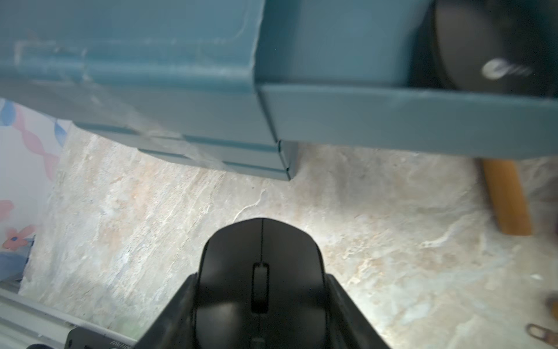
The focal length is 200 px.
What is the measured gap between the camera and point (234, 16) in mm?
77

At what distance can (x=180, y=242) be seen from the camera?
30.5cm

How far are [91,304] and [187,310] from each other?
0.389 meters

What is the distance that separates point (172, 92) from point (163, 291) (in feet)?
1.017

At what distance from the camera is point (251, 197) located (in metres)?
0.296

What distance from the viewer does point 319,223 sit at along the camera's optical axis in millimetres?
270

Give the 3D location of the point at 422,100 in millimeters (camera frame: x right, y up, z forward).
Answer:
(54, 24, 68)

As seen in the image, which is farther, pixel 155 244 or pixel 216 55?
pixel 155 244

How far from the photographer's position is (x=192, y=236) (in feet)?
0.994

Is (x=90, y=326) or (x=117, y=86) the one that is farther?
(x=90, y=326)

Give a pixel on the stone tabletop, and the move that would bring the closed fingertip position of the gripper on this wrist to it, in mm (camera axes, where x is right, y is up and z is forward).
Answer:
(362, 226), offset (125, -14, 163)

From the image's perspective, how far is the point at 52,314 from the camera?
32.7 cm

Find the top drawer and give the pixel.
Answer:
[392, 114]

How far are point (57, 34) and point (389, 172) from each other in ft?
1.067

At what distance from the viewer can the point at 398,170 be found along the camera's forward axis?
0.263m

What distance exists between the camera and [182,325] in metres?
0.062

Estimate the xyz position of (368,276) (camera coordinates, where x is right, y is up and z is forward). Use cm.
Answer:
(12.8, -12.0, 24.6)

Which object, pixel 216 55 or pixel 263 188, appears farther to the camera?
pixel 263 188

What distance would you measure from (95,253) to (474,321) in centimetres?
53.8
